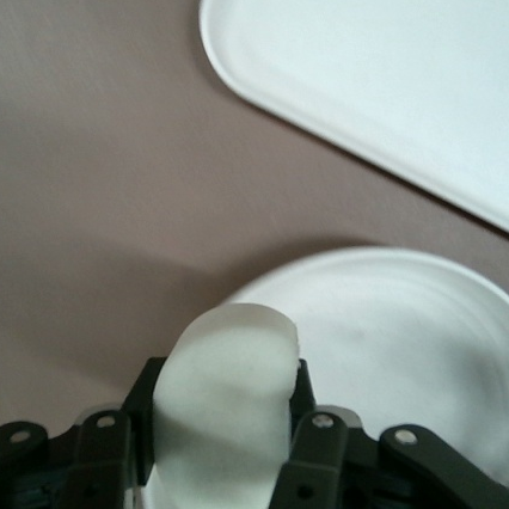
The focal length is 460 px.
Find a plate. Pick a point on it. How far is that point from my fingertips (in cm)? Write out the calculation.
Where the fingertips would meet: pixel (225, 402), depth ≈ 16.4 cm
Plate: pixel (411, 338), depth ≈ 22.7 cm
Ahead = object depth − fingertip depth = 22.7 − 16.4 = 6.3 cm
Right of the fingertips ≈ 8.7 cm
Down from the fingertips ≈ -0.8 cm
Distance = √(ahead² + right² + down²) = √(6.3² + 8.7² + (-0.8)²) = 10.8 cm
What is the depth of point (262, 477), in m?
0.12
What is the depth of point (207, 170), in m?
0.21
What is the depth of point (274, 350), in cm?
13.6
